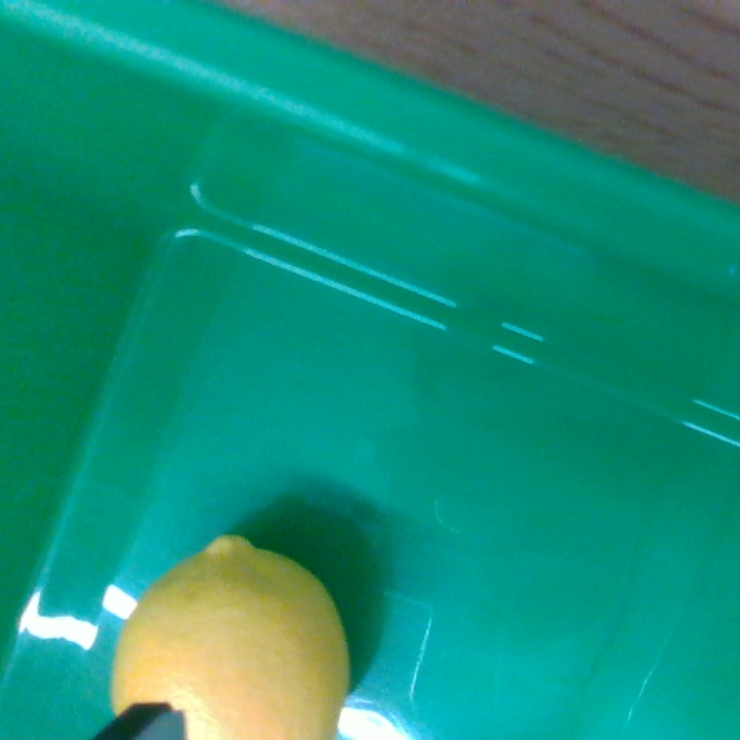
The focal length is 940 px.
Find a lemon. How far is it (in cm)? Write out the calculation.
Pixel: (235, 640)
Endpoints: (121, 638), (344, 638)
Apparent size = 344 - 121 = 223 px
Actual size ≈ 5.0 cm
Distance from the camera = focal length × actual size / apparent size = 940 × 5.0 / 223 = 21.1 cm
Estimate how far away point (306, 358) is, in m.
0.25
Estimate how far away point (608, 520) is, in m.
0.25
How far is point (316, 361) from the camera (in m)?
0.25
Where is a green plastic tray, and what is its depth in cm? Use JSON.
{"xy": [618, 450], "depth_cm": 25.0}
